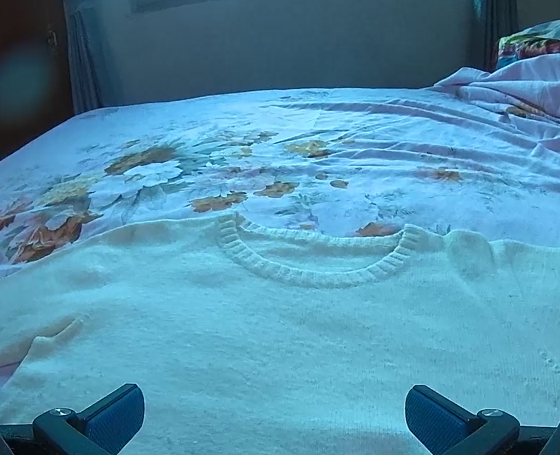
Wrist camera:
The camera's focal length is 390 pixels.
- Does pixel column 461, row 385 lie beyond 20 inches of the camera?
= no
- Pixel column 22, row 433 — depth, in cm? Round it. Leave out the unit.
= 7
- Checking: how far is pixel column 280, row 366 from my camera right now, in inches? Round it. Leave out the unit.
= 8
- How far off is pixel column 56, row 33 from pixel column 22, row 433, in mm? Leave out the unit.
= 2255
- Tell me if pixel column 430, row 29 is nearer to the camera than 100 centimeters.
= no
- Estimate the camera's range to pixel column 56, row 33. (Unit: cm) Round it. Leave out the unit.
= 169
